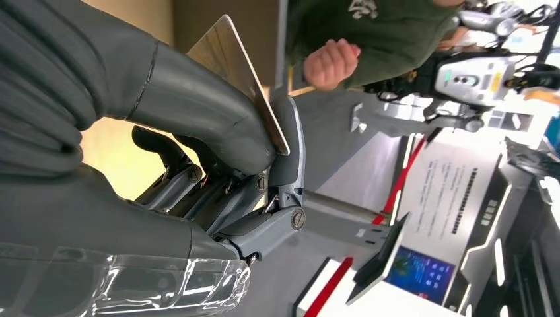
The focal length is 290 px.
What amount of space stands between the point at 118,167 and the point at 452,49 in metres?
2.385

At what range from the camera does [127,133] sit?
39.0 cm

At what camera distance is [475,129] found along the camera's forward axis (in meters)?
2.176

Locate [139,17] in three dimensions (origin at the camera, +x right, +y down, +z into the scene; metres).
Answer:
(-0.180, -0.187, 0.363)

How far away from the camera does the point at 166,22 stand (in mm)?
392

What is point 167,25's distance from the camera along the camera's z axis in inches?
15.48

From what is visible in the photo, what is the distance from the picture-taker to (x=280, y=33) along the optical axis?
23.2 cm

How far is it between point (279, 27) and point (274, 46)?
0.050 ft

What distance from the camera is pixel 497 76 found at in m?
1.920

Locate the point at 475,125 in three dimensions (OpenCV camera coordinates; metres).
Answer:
(1.516, -0.282, 2.170)

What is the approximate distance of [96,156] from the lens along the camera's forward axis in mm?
363

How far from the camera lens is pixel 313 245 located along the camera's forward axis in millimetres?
1537

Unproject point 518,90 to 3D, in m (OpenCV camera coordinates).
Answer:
(1.672, -0.504, 1.963)

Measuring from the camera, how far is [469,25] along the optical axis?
6.163ft
